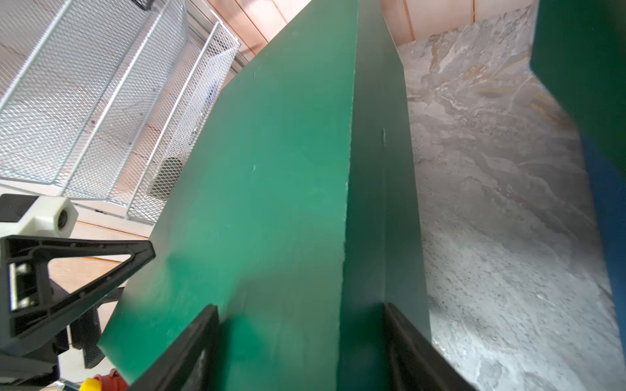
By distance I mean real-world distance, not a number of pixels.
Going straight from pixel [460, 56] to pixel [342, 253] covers 31 centimeters.
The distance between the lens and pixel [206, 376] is 8 centimeters.
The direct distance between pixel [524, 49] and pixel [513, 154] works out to 11 centimeters.
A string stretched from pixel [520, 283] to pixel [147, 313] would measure 28 centimeters.
